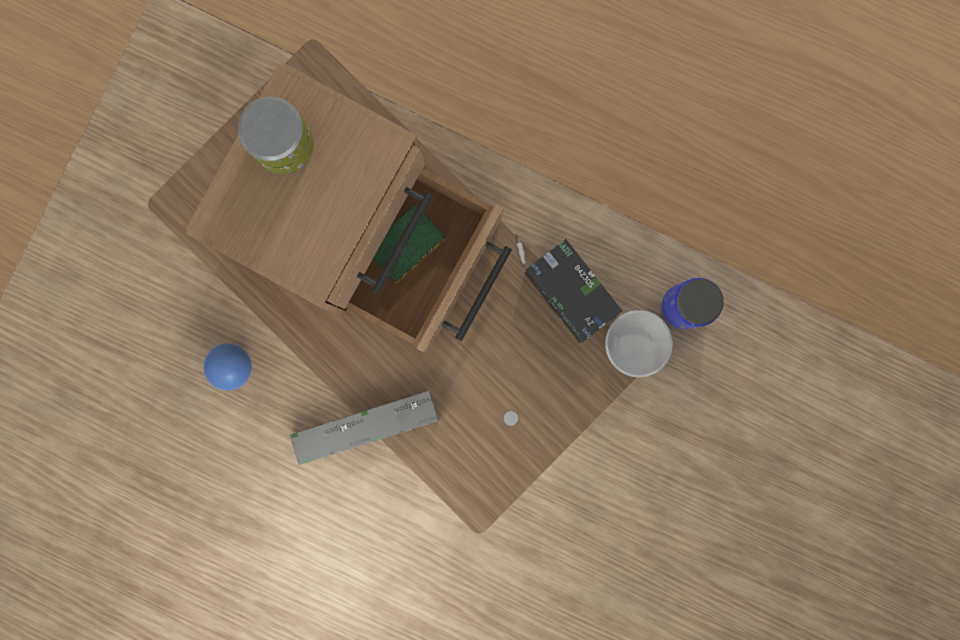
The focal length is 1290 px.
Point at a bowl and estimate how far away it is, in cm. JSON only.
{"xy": [638, 343], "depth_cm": 183.4}
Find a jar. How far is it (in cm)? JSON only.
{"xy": [692, 303], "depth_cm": 169.6}
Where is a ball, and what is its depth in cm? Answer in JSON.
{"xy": [227, 366], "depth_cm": 177.1}
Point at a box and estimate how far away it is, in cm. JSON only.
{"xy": [572, 291], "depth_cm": 176.9}
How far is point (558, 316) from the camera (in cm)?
183.2
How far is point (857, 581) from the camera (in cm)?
182.7
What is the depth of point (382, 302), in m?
1.829
